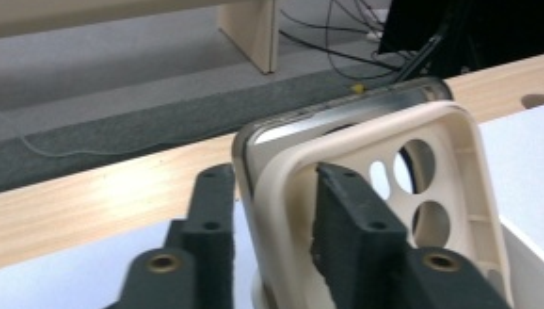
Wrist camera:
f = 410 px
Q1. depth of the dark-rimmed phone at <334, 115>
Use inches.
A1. 4.9

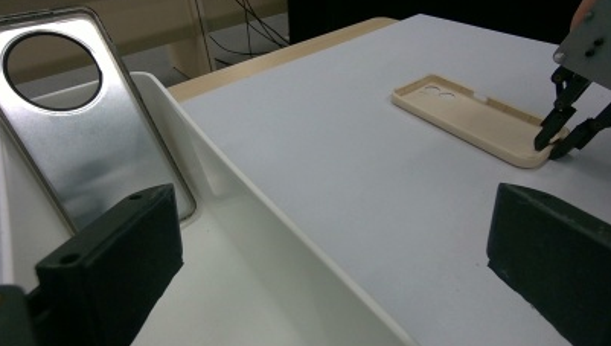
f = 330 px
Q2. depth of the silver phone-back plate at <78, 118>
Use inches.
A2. 8.8

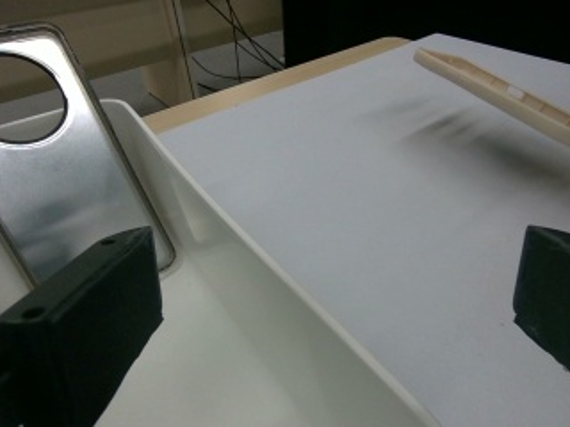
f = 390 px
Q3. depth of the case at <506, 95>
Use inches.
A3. 11.1

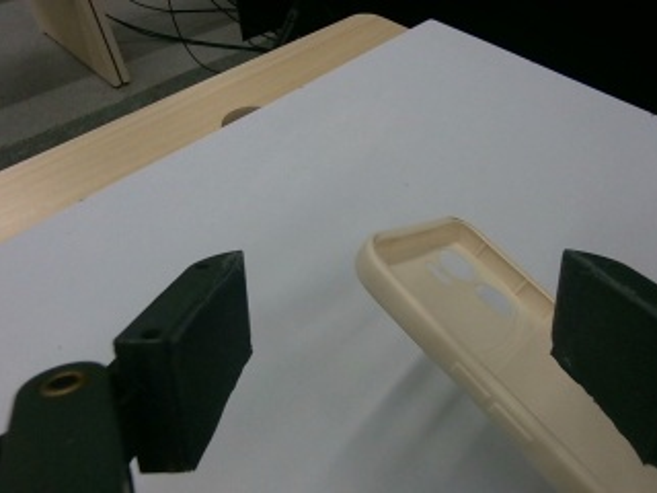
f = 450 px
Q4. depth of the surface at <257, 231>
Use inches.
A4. 11.5

